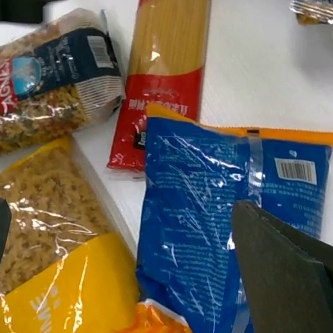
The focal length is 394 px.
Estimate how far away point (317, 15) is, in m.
0.343
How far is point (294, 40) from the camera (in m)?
0.429
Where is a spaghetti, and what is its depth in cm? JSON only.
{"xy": [162, 51], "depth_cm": 43.0}
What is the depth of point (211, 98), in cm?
43.0
